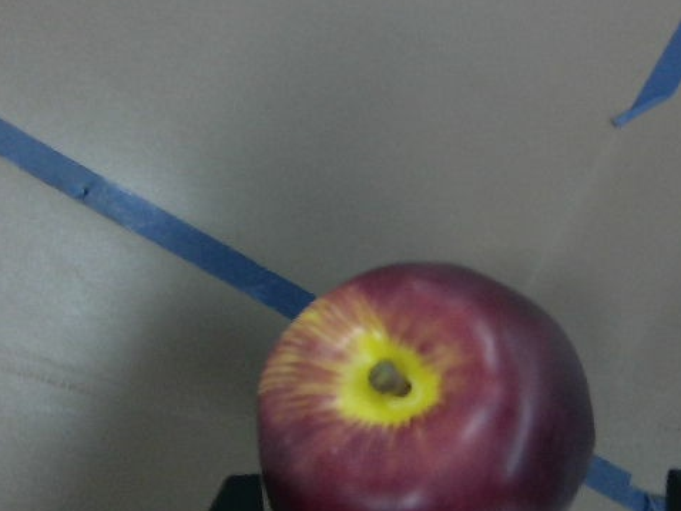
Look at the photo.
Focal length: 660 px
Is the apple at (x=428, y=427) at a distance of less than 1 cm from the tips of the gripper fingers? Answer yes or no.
no
